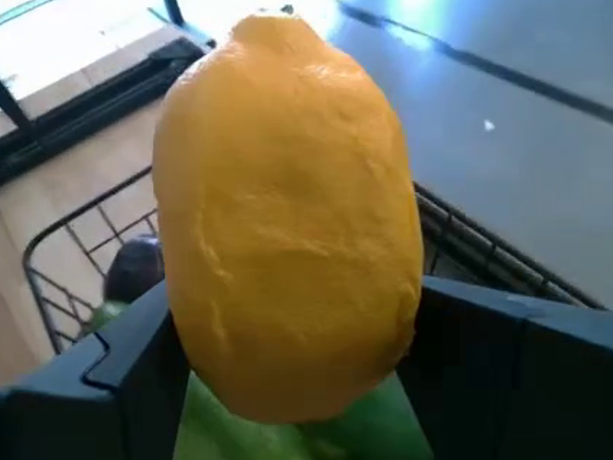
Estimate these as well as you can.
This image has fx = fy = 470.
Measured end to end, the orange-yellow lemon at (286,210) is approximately 7.5 centimetres.
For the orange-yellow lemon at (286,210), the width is 4.5 centimetres.
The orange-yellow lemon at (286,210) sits 7.7 centimetres from the camera.
